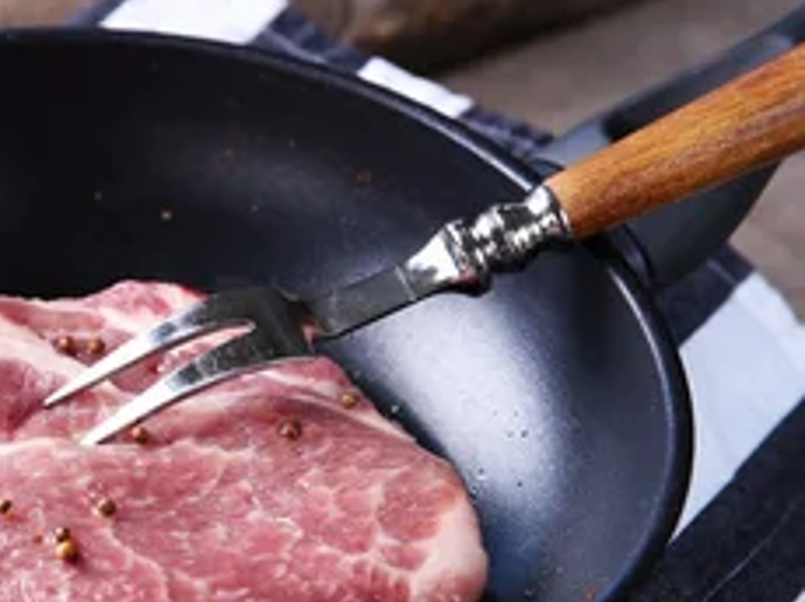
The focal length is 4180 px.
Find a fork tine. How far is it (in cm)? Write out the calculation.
Pixel: (159, 341)
Edge pixels: (43, 400), (243, 299)
Span in the image = √((243 − 43)² + (400 − 299)²) = 224 px
Actual span ≈ 4.7 cm
Distance = focal length × actual span / span in the image = 4180 × 4.7 / 224 = 87.7 cm
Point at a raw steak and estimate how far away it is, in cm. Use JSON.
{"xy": [99, 530], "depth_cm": 83.7}
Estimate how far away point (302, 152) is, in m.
0.95
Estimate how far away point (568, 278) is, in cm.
88.8
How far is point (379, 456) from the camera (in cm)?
85.9
